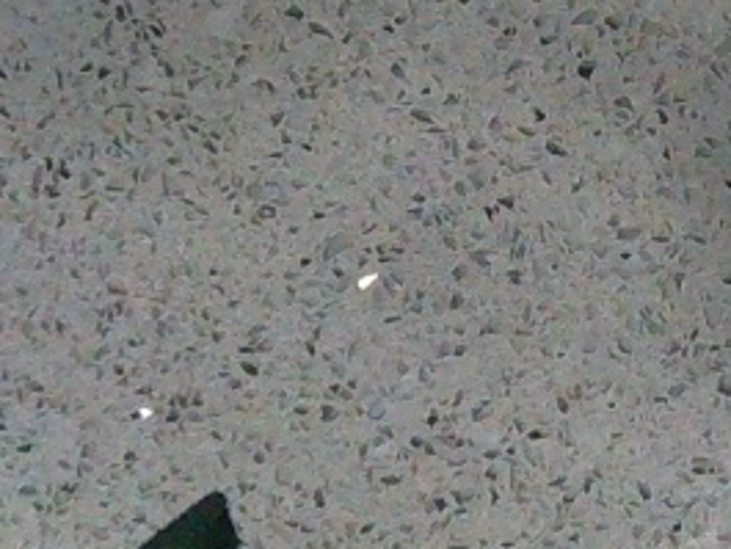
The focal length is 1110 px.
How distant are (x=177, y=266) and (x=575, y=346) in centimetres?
6.6

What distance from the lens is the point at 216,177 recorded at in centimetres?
18.6

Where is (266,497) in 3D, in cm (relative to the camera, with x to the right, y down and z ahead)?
(-1.6, 3.6, 18.3)

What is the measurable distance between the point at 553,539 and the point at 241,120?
0.276 feet

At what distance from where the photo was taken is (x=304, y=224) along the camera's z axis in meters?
0.182

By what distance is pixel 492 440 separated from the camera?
0.175 meters

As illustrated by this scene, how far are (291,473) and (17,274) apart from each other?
0.182 ft

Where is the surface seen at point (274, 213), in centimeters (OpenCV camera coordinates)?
(-1.4, -1.0, 18.4)

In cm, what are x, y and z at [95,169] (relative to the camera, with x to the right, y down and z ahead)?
(-4.3, -1.7, 19.0)

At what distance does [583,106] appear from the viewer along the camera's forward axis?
0.569 feet

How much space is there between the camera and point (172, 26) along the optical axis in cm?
18.8

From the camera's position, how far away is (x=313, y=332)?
0.182 metres

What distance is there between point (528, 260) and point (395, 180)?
25 mm

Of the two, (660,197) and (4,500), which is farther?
(4,500)

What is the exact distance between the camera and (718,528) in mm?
168

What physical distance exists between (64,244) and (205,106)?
0.032 meters

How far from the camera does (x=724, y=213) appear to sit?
0.551ft

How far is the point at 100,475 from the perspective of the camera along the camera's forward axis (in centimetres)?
18.9
